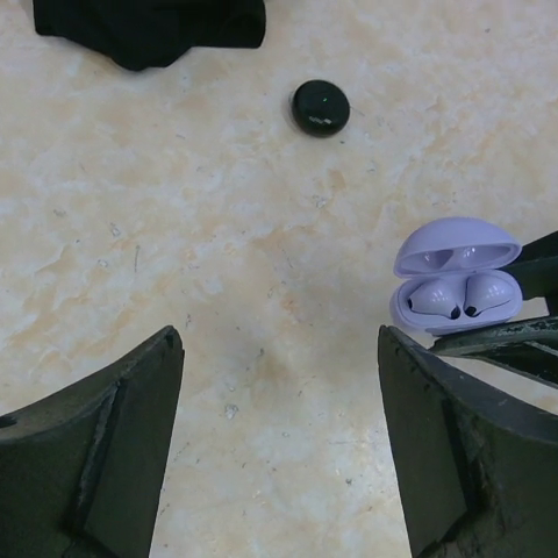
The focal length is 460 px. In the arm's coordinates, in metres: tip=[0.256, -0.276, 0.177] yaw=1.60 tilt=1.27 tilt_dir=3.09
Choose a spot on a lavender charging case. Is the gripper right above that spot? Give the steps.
Lavender charging case: pixel (451, 249)
Where the gripper would land: (227, 399)
Error right in the picture ~ 0.060 m
Error up in the picture ~ 0.032 m
Picture right, in the arm's axes = (cos(yaw), sin(yaw)) = (cos(1.60), sin(1.60)) = (-0.029, 1.000)
Picture up, in the arm's axes = (-sin(yaw), cos(yaw)) = (-1.000, -0.029)
Move = error right * picture right + error up * picture up = 0.060 * (-0.029, 1.000) + 0.032 * (-1.000, -0.029) = (-0.034, 0.059) m
Goal = tip + move = (0.256, -0.276) + (-0.034, 0.059) = (0.222, -0.217) m
Length of the move = sqrt((-0.034)**2 + 0.059**2) = 0.068 m
Lined up (within 0.02 m)? 0.068 >= 0.02, so no
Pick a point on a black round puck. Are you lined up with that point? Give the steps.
Black round puck: pixel (320, 101)
Where the gripper would land: (227, 399)
Error right in the picture ~ 0.060 m
Error up in the picture ~ 0.228 m
Picture right, in the arm's axes = (cos(yaw), sin(yaw)) = (cos(1.60), sin(1.60)) = (-0.029, 1.000)
Picture up, in the arm's axes = (-sin(yaw), cos(yaw)) = (-1.000, -0.029)
Move = error right * picture right + error up * picture up = 0.060 * (-0.029, 1.000) + 0.228 * (-1.000, -0.029) = (-0.230, 0.053) m
Goal = tip + move = (0.256, -0.276) + (-0.230, 0.053) = (0.026, -0.223) m
Length of the move = sqrt((-0.230)**2 + 0.053**2) = 0.236 m
Lined up (within 0.02 m)? 0.236 >= 0.02, so no
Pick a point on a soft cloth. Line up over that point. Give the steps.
Soft cloth: pixel (141, 34)
Where the gripper would land: (227, 399)
Error right in the picture ~ -0.079 m
Error up in the picture ~ 0.247 m
Picture right, in the arm's axes = (cos(yaw), sin(yaw)) = (cos(1.60), sin(1.60)) = (-0.029, 1.000)
Picture up, in the arm's axes = (-sin(yaw), cos(yaw)) = (-1.000, -0.029)
Move = error right * picture right + error up * picture up = -0.079 * (-0.029, 1.000) + 0.247 * (-1.000, -0.029) = (-0.245, -0.086) m
Goal = tip + move = (0.256, -0.276) + (-0.245, -0.086) = (0.011, -0.362) m
Length of the move = sqrt((-0.245)**2 + (-0.086)**2) = 0.260 m
Lined up before the move (within 0.02 m)? 0.260 >= 0.02, so no
